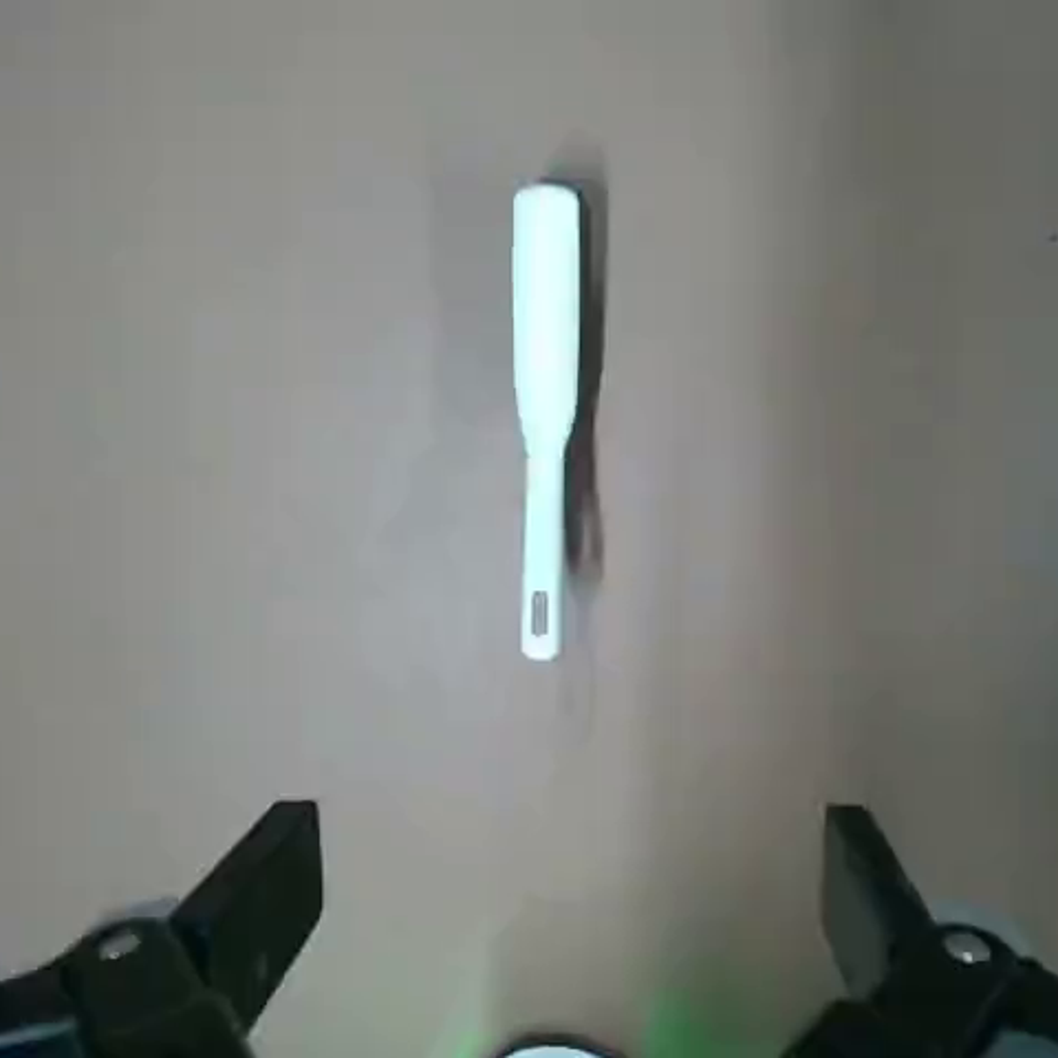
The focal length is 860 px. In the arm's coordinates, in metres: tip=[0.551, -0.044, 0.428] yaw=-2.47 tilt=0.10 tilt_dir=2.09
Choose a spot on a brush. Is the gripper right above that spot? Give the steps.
Brush: at (545, 419)
Where the gripper would land: (630, 477)
Gap right in the image ≈ -0.050 m
Gap up in the image ≈ 0.042 m
Image right, in the arm's axes = (cos(yaw), sin(yaw)) = (cos(-2.47), sin(-2.47)) = (-0.783, -0.622)
Image up, in the arm's axes = (-sin(yaw), cos(yaw)) = (0.622, -0.783)
Move = gap right * image right + gap up * image up = -0.050 * (-0.783, -0.622) + 0.042 * (0.622, -0.783) = (0.065, -0.002) m
Target = tip + move = (0.551, -0.044) + (0.065, -0.002) = (0.616, -0.046) m
Distance to move = sqrt(0.065^2 + (-0.002)^2) = 0.065 m
Lined up (within 0.02 m)? 0.065 >= 0.02, so no
